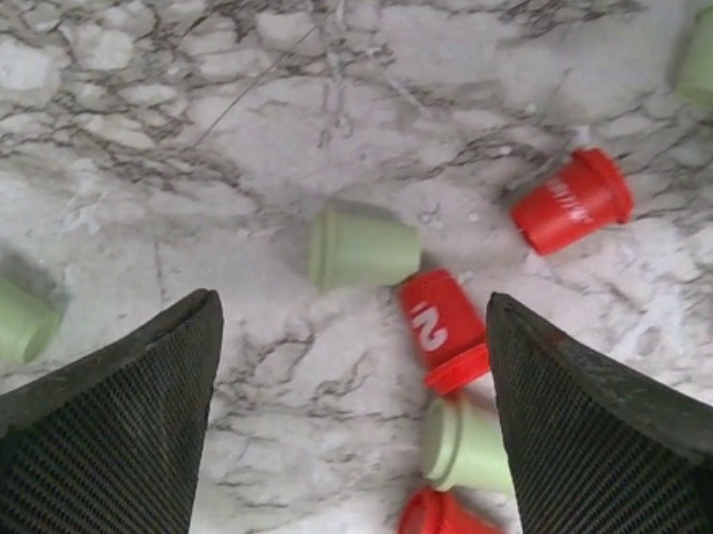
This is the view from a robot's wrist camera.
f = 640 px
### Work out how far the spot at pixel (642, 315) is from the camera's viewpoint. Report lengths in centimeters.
Approximately 26.8 cm.

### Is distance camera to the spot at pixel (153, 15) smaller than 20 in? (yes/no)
Yes

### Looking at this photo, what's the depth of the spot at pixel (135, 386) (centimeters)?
9.3 cm.

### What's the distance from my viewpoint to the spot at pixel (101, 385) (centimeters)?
Around 8.9 cm.

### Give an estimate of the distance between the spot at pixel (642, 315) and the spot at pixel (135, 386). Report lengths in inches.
It's about 9.1 in.

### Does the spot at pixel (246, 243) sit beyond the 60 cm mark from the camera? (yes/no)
No

